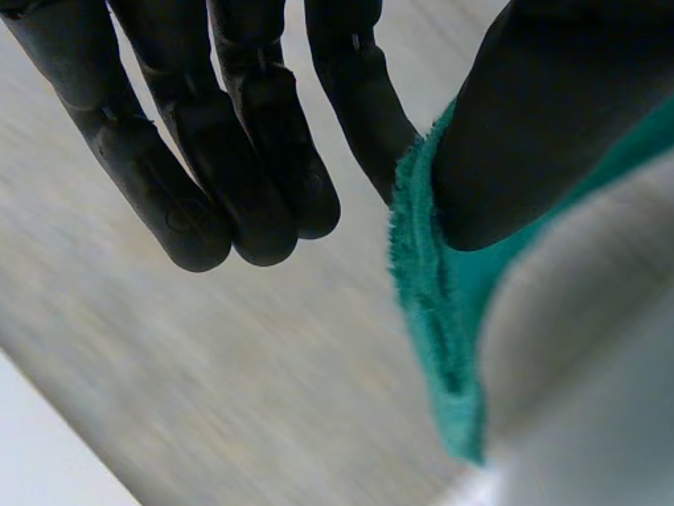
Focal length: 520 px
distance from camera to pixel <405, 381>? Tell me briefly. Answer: 0.530 meters from the camera.
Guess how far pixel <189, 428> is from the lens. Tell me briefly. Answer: Looks like 0.516 meters.
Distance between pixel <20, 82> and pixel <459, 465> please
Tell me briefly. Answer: Roughly 0.588 meters.
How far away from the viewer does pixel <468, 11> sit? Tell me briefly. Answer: 0.531 meters from the camera.
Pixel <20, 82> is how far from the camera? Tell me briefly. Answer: Around 0.508 meters.
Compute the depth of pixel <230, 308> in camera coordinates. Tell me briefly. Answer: Roughly 0.520 meters.
